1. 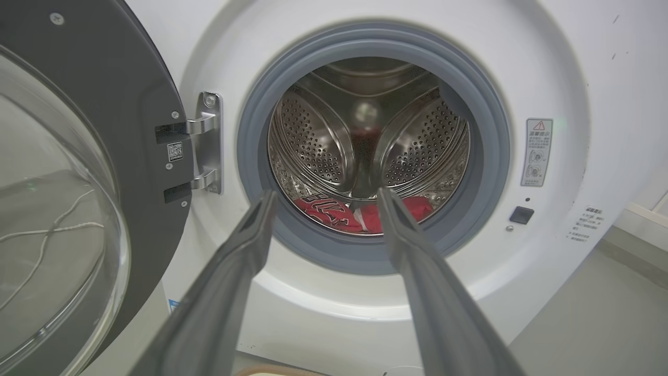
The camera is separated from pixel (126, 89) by 8.8 in.
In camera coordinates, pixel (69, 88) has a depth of 7.4 in.
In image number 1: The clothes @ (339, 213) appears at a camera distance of 21.7 in.
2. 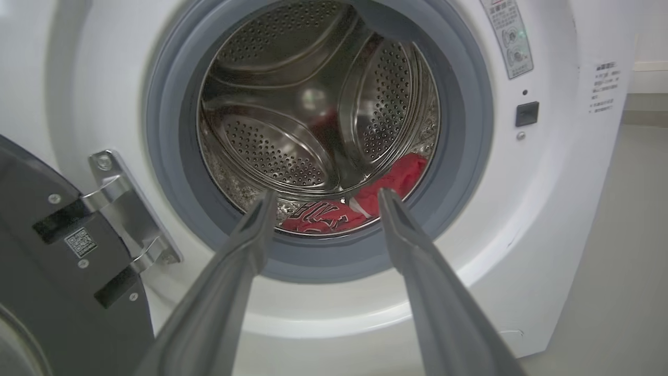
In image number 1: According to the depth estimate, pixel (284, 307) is 17.6 in from the camera.
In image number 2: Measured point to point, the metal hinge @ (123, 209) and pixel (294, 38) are 17.7 in apart.
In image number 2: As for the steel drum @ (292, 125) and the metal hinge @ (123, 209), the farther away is the steel drum.
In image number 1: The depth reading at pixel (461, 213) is 13.8 in.
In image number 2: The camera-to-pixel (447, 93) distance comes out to 10.5 in.
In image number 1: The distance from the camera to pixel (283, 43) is 11.0 in.
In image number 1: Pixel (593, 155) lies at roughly 10.4 in from the camera.
